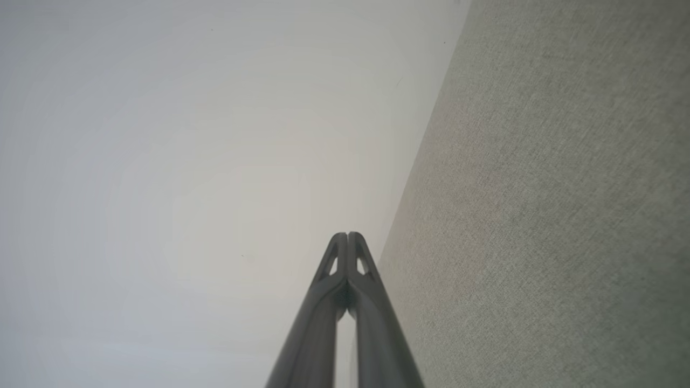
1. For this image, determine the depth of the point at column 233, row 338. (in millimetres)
Roughly 827 millimetres.
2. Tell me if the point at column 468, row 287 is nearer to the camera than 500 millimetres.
Yes
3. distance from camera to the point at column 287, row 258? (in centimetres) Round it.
Its depth is about 71 centimetres.
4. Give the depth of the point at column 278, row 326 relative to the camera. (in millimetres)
Maybe 826 millimetres.
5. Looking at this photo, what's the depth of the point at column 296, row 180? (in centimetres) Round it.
I'd estimate 62 centimetres.
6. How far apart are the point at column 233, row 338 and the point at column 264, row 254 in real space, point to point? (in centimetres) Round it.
About 34 centimetres, straight-line.
